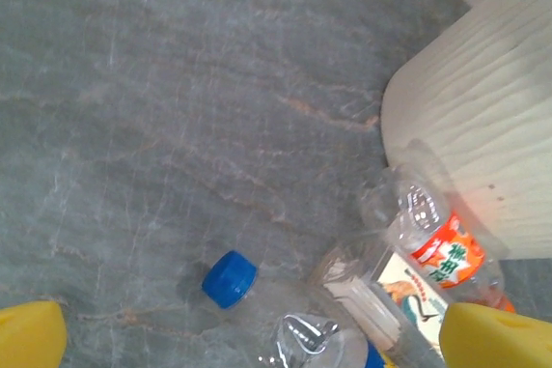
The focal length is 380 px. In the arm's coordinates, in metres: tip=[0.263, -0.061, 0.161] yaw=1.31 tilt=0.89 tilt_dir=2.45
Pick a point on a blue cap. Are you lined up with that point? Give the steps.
Blue cap: pixel (230, 280)
Spot straight below the gripper: (137, 317)
Gap right in the image ~ 0.039 m
Gap up in the image ~ 0.019 m
Image right, in the arm's axes = (cos(yaw), sin(yaw)) = (cos(1.31), sin(1.31)) = (0.258, 0.966)
Image up, in the arm's axes = (-sin(yaw), cos(yaw)) = (-0.966, 0.258)
Move = gap right * image right + gap up * image up = 0.039 * (0.258, 0.966) + 0.019 * (-0.966, 0.258) = (-0.008, 0.043) m
Goal = tip + move = (0.263, -0.061) + (-0.008, 0.043) = (0.255, -0.018) m
Length of the move = sqrt((-0.008)**2 + 0.043**2) = 0.044 m
Lined up (within 0.02 m)? 0.044 >= 0.02, so no
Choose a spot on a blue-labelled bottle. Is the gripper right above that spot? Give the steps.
Blue-labelled bottle: pixel (329, 363)
Spot straight below the gripper: (137, 317)
Gap right in the image ~ 0.094 m
Gap up in the image ~ -0.025 m
Image right, in the arm's axes = (cos(yaw), sin(yaw)) = (cos(1.31), sin(1.31)) = (0.258, 0.966)
Image up, in the arm's axes = (-sin(yaw), cos(yaw)) = (-0.966, 0.258)
Move = gap right * image right + gap up * image up = 0.094 * (0.258, 0.966) + (-0.025) * (-0.966, 0.258) = (0.048, 0.084) m
Goal = tip + move = (0.263, -0.061) + (0.048, 0.084) = (0.311, 0.023) m
Length of the move = sqrt(0.048**2 + 0.084**2) = 0.097 m
Lined up (within 0.02 m)? 0.097 >= 0.02, so no
